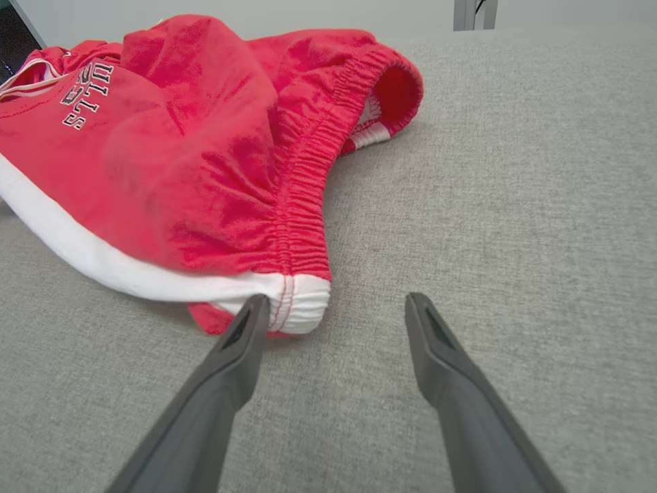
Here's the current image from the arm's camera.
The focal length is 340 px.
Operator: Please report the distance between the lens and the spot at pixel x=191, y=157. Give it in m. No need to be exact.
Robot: Roughly 0.13 m
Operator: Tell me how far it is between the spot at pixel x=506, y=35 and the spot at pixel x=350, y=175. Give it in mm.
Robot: Roughly 228 mm
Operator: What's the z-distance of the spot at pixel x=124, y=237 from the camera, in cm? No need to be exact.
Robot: Roughly 15 cm
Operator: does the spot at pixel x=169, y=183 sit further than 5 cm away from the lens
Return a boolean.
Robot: True
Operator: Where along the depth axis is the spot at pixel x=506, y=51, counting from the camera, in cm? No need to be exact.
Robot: Roughly 26 cm
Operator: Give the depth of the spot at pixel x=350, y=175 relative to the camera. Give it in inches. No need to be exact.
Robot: Roughly 7 in
